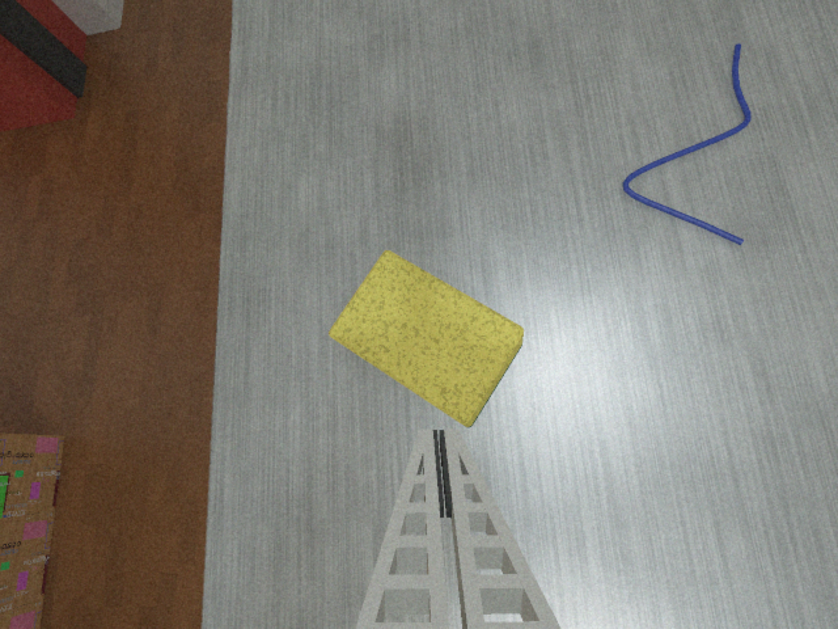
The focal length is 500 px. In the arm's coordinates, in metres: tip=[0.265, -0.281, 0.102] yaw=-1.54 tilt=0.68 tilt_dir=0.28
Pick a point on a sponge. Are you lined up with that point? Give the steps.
Sponge: pixel (428, 337)
Going straight down, the gripper lands at: (467, 442)
Error right in the picture ~ -0.015 m
Error up in the picture ~ 0.050 m
Picture right, in the arm's axes = (cos(yaw), sin(yaw)) = (cos(-1.54), sin(-1.54)) = (0.031, -1.000)
Picture up, in the arm's axes = (-sin(yaw), cos(yaw)) = (1.000, 0.031)
Move = error right * picture right + error up * picture up = -0.015 * (0.031, -1.000) + 0.050 * (1.000, 0.031) = (0.050, 0.017) m
Goal = tip + move = (0.265, -0.281) + (0.050, 0.017) = (0.315, -0.264) m
Length of the move = sqrt(0.050**2 + 0.017**2) = 0.053 m
Lined up (within 0.02 m)? 0.053 >= 0.02, so no
